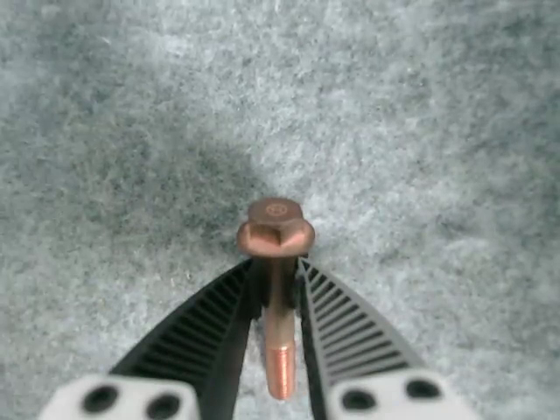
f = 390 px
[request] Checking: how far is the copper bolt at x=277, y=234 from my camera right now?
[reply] Approximately 106 mm
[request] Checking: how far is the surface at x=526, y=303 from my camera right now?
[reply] Approximately 127 mm
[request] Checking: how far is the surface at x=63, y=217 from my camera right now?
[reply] Approximately 141 mm
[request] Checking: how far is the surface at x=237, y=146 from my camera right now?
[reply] Approximately 129 mm
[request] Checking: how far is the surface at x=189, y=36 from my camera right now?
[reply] Approximately 125 mm
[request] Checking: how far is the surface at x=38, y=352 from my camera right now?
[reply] Approximately 152 mm
